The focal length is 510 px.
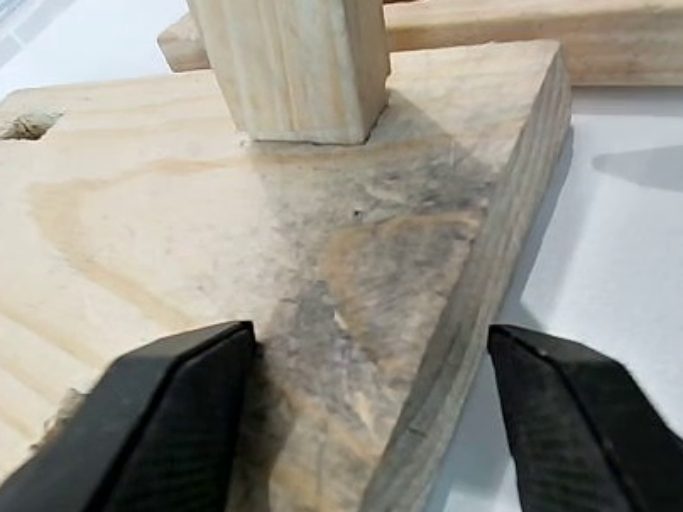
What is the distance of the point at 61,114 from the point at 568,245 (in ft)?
0.609

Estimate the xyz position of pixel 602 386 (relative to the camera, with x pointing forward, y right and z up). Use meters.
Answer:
(0.064, 0.034, -0.017)

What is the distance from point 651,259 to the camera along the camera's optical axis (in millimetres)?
119

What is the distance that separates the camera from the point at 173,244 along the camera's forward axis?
0.128 meters

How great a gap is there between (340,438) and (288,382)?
1.5 cm

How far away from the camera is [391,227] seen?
0.105m

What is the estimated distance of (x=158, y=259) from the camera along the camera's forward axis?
0.127 m

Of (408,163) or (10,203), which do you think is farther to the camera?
(10,203)

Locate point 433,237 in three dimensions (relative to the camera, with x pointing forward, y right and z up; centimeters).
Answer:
(9.9, 1.8, 0.3)

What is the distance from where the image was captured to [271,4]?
4.58 inches

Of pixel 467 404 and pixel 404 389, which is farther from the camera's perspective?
pixel 467 404

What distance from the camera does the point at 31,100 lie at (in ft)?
0.753

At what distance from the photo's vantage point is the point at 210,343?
0.082 m

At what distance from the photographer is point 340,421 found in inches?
3.21

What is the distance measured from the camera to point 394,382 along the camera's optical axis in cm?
8.2

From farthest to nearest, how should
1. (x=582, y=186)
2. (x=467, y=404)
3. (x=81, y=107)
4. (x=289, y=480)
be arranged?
(x=81, y=107), (x=582, y=186), (x=467, y=404), (x=289, y=480)

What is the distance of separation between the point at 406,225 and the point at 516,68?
0.170 feet

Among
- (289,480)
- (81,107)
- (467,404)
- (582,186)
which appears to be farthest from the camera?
(81,107)

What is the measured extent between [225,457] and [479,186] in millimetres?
70

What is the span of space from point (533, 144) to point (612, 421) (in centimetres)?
7.5

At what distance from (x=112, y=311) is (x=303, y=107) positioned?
0.216 feet

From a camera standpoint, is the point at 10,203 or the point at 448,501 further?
the point at 10,203

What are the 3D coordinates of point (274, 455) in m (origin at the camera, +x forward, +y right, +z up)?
(0.082, -0.011, -0.033)
